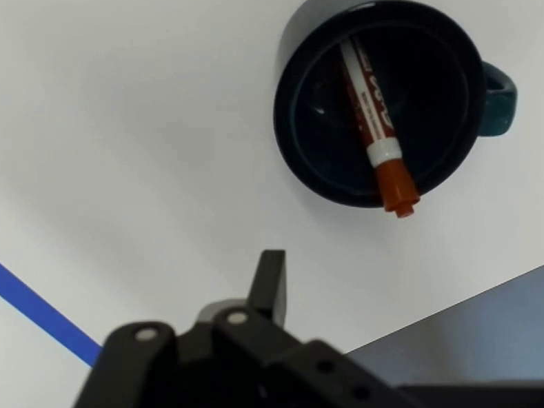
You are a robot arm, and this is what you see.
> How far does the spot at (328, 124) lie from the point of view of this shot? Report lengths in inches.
Around 11.4 in.
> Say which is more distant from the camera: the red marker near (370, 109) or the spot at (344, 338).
Looks like the spot at (344, 338).
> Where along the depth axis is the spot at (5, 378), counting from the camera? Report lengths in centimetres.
The depth is 45.9 cm.
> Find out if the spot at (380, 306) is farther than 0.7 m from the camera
no
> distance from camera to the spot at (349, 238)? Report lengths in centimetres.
Estimated at 38.3 cm.
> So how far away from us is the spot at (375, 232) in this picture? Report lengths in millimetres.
Maybe 380 mm.
